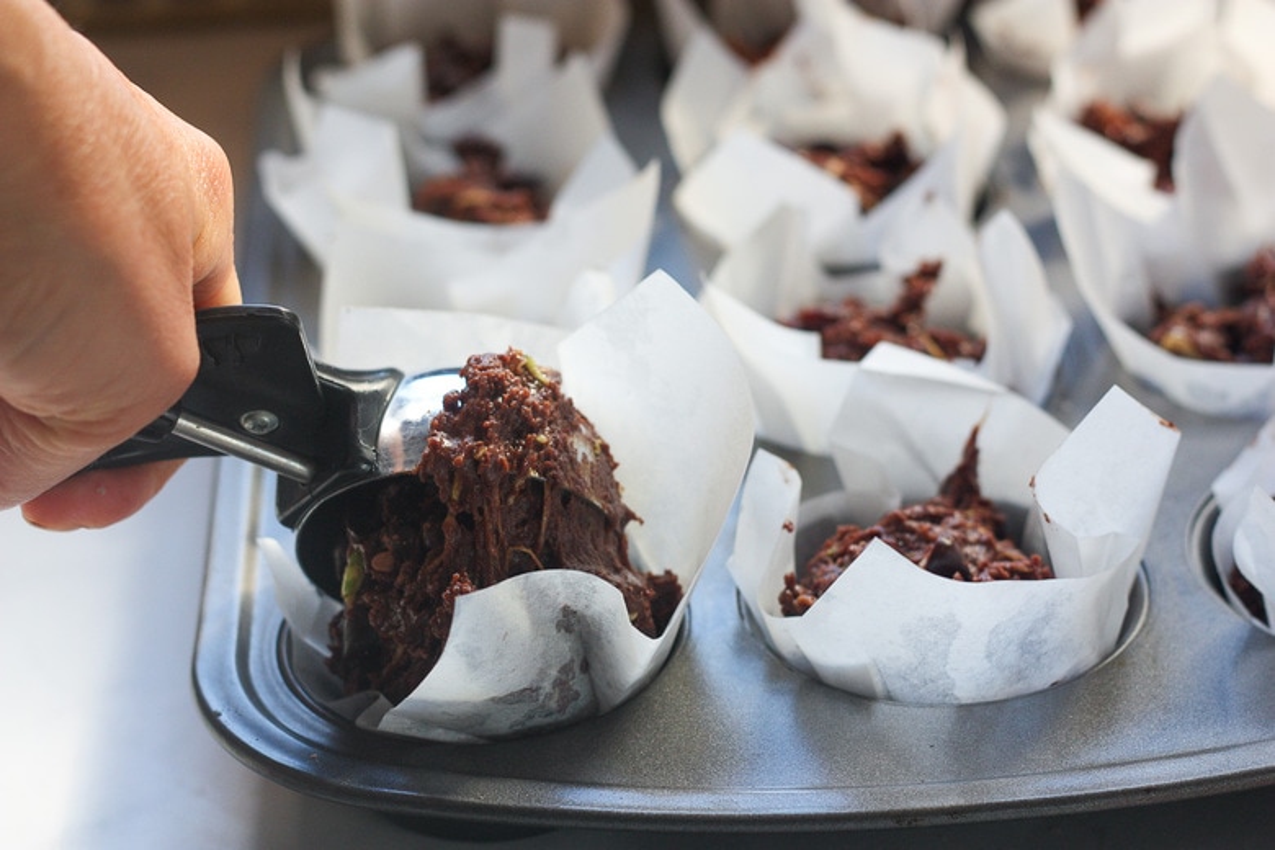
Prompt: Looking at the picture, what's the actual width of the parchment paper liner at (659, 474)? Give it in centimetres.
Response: Somewhere near 9.8cm.

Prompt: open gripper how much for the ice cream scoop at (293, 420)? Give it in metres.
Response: I'd say 0.045m.

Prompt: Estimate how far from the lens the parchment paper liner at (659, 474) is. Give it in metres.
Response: 0.436m or so.

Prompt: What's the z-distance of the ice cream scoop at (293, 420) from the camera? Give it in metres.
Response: I'd estimate 0.398m.

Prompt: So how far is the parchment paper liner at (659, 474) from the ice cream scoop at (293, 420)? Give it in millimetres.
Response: They're about 77mm apart.

